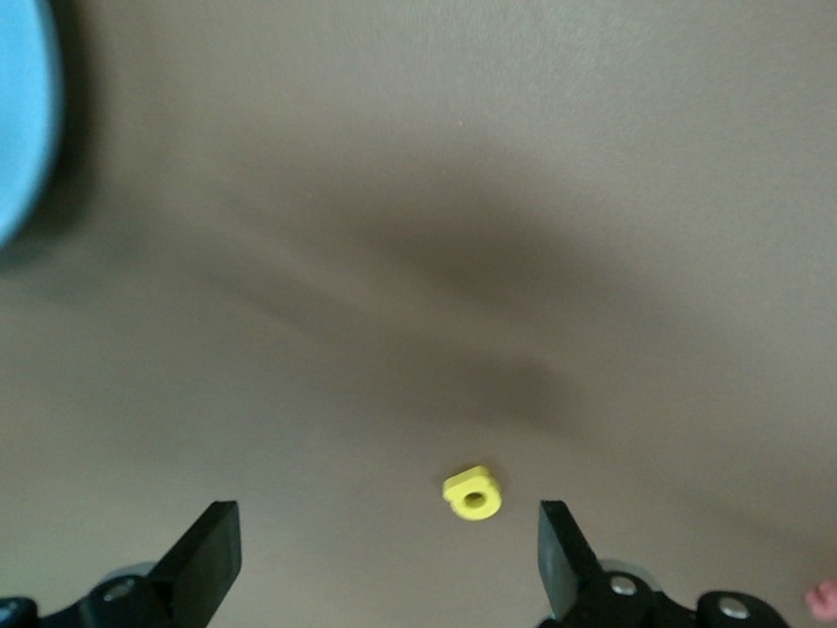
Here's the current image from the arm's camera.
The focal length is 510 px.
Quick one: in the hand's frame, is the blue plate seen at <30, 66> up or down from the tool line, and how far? The up/down offset of the blue plate seen at <30, 66> from the tool axis, in gripper coordinates, is 15.0 centimetres up.
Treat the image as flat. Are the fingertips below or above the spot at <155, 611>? In the image, the fingertips are above the spot at <155, 611>.
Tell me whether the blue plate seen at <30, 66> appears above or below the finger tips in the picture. The blue plate seen at <30, 66> appears above the finger tips in the picture.
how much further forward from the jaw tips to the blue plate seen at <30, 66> The along-axis distance from the fingertips to the blue plate seen at <30, 66> works out to 2.7 centimetres.
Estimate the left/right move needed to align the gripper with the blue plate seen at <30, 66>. Laterally, the blue plate seen at <30, 66> lies away from the gripper tips by 12.8 centimetres to the left.
